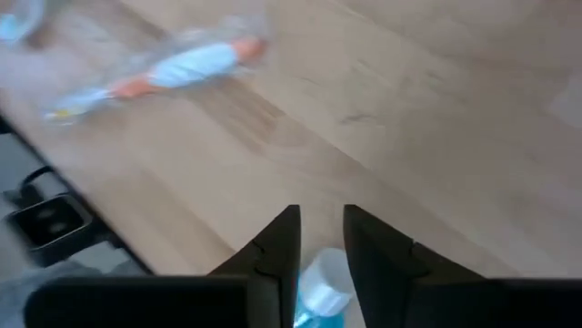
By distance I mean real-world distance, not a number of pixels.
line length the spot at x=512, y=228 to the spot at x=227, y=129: 5 inches
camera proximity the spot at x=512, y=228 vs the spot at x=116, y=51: The spot at x=512, y=228
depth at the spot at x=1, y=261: 9 inches
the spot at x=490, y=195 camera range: 4 inches
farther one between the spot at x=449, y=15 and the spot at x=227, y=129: The spot at x=227, y=129
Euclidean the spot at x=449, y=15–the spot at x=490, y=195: 2 inches
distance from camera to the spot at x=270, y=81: 5 inches
